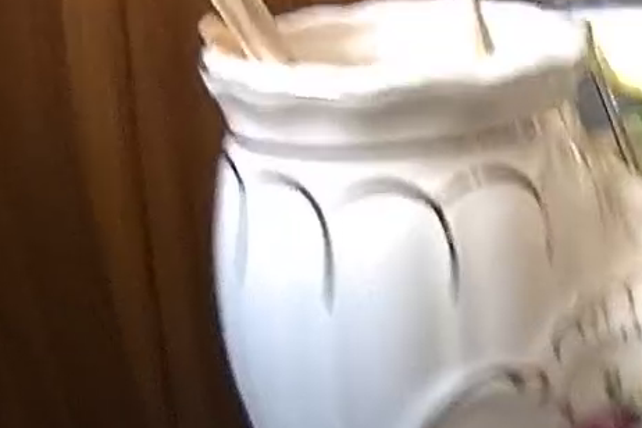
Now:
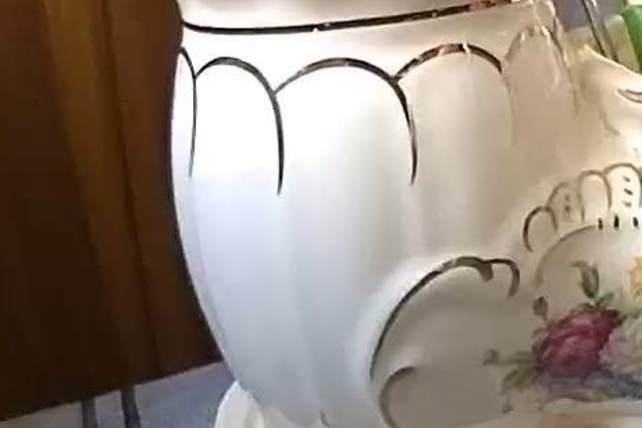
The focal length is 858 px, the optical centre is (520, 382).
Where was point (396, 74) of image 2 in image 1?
[439, 198]
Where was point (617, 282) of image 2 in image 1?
[638, 385]
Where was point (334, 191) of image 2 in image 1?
[378, 306]
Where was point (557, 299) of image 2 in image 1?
[583, 402]
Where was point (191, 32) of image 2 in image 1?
[237, 143]
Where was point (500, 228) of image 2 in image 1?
[532, 339]
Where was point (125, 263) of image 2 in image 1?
[145, 328]
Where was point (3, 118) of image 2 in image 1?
[27, 183]
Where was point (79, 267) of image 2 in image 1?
[100, 331]
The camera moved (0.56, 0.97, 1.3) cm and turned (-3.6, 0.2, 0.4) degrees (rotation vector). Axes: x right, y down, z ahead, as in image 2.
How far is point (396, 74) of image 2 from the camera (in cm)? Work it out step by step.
In image 1: (439, 198)
Lens distortion: too large to triangulate
Depth ≈ 14.2 cm
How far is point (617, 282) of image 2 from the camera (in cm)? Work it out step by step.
In image 1: (638, 385)
Lens distortion: small
Without the rotation = (638, 385) rotated by (3.6, -0.2, -0.4) degrees = (635, 330)
Parallax in y = 330 - 282 = 48 px
Pixels from centre = 330 - 382 = -52 px
Depth = (focal length × move down - pixels from centre × move ahead) / parallax = (858 × 0.97 - (-52) × 1.3) / 48 = (832.26 - (-67.6)) / 48 = 899.86 / 48 = 18.7 cm
